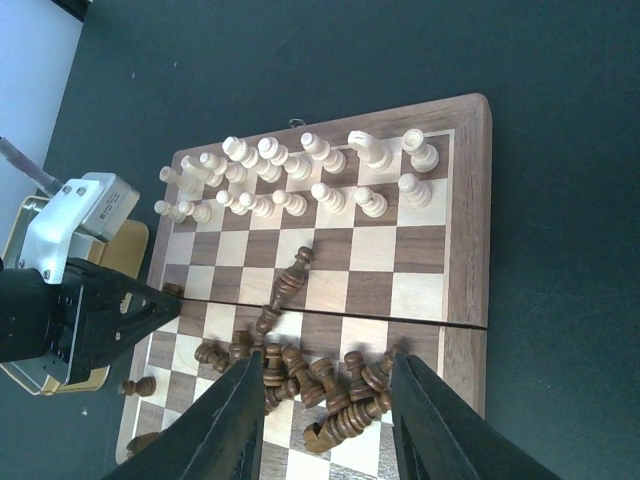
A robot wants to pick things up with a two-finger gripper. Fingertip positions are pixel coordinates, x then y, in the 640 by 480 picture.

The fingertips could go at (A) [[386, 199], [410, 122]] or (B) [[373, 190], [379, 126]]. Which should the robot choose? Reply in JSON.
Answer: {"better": "B", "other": "blocked"}

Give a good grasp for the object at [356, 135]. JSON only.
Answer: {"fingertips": [[371, 180], [378, 136]]}

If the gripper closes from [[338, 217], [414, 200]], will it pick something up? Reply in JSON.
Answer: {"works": false, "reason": "blocked"}

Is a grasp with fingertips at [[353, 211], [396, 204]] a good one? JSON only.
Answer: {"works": true}

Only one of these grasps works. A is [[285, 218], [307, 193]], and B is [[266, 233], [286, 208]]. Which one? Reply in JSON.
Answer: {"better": "A", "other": "finger_hits_object"}

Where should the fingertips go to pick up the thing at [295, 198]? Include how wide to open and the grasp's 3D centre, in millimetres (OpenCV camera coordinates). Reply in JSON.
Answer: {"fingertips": [[280, 209], [311, 199]], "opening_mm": 26, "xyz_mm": [-15, -26, 286]}

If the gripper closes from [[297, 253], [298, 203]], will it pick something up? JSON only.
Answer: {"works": false, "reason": "misses"}

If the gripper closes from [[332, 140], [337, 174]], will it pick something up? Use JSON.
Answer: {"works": true}

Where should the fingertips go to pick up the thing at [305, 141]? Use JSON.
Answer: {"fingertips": [[329, 139], [330, 180]]}

